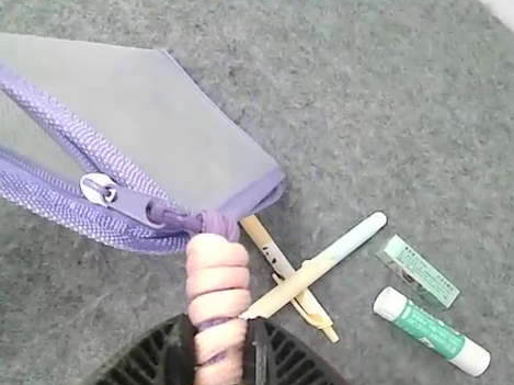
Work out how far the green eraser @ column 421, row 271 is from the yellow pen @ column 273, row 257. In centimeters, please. 10.2
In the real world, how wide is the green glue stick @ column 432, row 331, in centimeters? 1.9
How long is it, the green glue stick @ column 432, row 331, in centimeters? 8.4
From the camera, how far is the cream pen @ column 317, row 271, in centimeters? 32.3
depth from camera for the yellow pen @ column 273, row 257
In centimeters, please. 32.8
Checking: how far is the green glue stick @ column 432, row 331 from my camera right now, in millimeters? 322
